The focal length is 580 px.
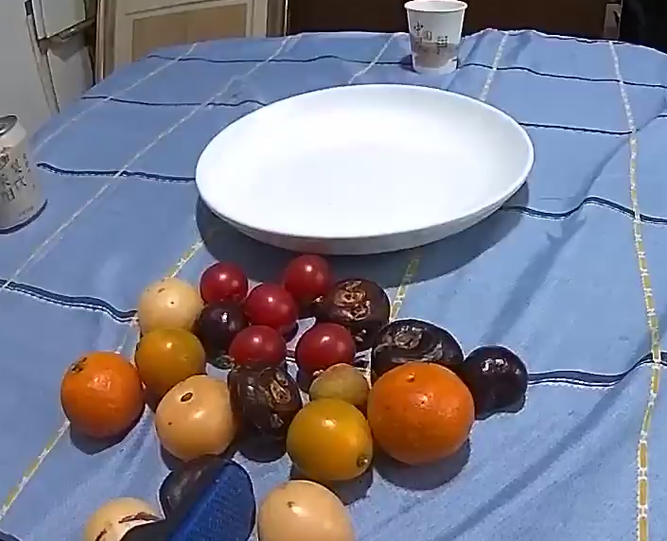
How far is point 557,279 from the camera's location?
0.340 metres

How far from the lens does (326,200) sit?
0.441 m

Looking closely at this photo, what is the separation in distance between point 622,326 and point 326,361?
0.169 meters

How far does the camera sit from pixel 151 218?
1.524ft

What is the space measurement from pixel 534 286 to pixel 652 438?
12.7 centimetres

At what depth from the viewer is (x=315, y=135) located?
0.521m

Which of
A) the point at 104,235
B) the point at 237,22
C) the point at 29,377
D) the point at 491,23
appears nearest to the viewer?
the point at 29,377

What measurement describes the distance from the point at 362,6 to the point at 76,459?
1424 mm

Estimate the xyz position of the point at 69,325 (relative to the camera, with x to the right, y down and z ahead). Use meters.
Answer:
(-0.183, 0.034, 0.370)

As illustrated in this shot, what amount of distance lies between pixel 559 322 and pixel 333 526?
0.598ft

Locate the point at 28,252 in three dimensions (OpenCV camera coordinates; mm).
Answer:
(-267, -18, 456)

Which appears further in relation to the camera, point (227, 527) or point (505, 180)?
point (505, 180)

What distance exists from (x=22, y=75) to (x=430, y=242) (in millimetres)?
1580

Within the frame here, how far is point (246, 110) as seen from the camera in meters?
0.628

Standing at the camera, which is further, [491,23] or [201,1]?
[201,1]

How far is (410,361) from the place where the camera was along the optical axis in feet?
0.932

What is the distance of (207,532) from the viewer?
0.094 m

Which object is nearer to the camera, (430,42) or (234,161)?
(234,161)

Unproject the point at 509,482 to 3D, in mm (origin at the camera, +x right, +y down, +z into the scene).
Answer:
(75, 95, 239)

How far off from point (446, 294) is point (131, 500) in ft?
0.708

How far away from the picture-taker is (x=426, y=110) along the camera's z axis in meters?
0.520

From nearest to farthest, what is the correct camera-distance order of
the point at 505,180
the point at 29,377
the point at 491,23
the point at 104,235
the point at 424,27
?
1. the point at 29,377
2. the point at 505,180
3. the point at 104,235
4. the point at 424,27
5. the point at 491,23

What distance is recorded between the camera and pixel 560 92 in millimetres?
602
